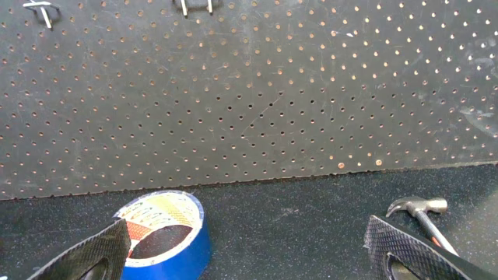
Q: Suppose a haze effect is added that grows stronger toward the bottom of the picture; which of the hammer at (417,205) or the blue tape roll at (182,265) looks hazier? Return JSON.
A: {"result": "the blue tape roll"}
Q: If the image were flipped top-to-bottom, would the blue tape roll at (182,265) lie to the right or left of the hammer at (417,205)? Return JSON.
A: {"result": "left"}
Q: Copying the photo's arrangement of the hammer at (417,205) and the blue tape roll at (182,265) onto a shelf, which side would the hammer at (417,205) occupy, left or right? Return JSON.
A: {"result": "right"}
